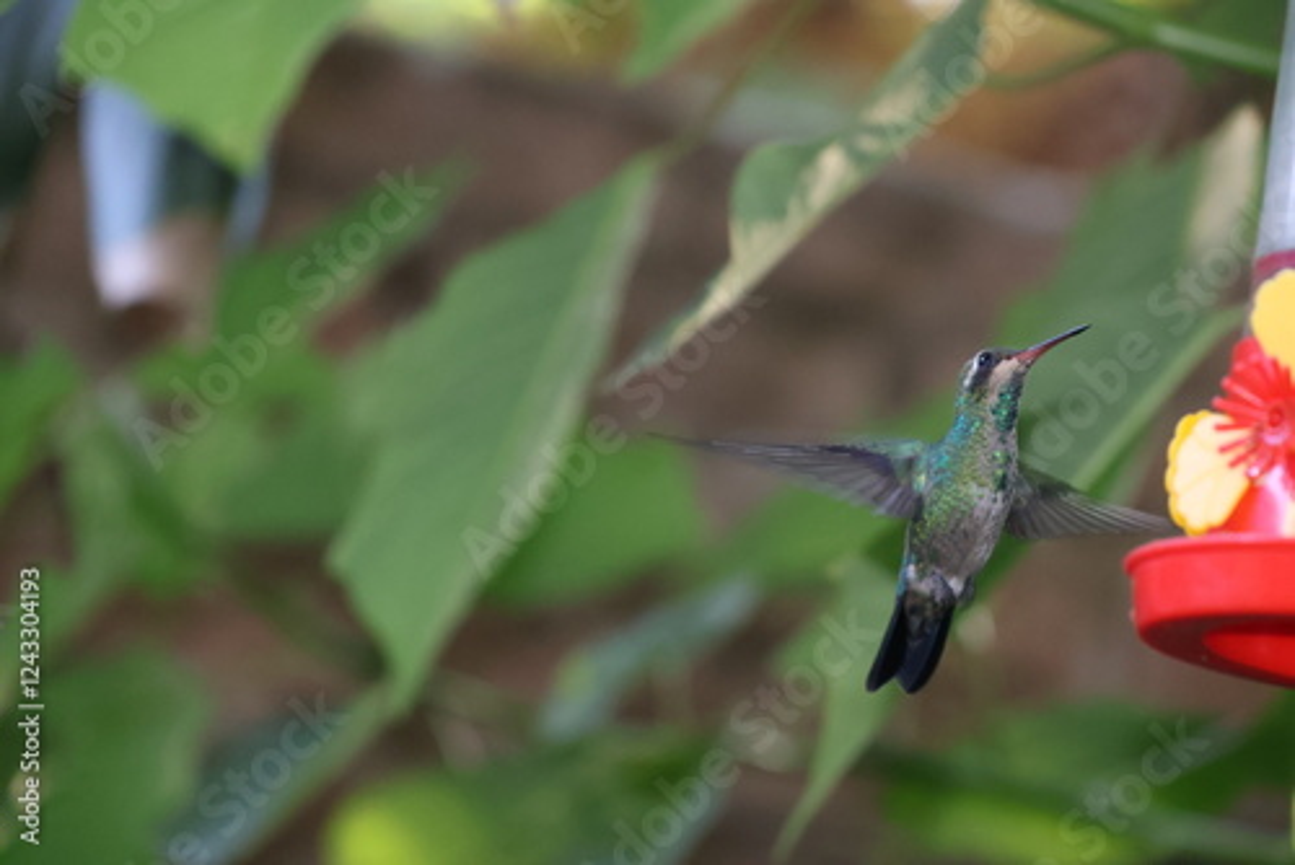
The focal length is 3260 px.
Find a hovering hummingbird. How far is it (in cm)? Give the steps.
Position in the image: (951, 501)
Edge pixels: (868, 677), (1086, 325)
Size in the image = sqrt((1086 - 868)^2 + (677 - 325)^2) = 414 px
True size: about 8.9 cm
Depth = focal length * true size / size in the image = 3260 * 8.9 / 414 = 70.1 cm
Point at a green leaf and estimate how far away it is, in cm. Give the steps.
Position in the image: (480, 415)
Edge pixels: (376, 633), (635, 161)
Size in the image = sqrt((635 - 376)^2 + (633 - 161)^2) = 538 px
True size: about 14.4 cm
Depth = focal length * true size / size in the image = 3260 * 14.4 / 538 = 87.3 cm
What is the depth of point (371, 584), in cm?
85.6
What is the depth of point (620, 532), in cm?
114.3
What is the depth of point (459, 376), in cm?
88.4
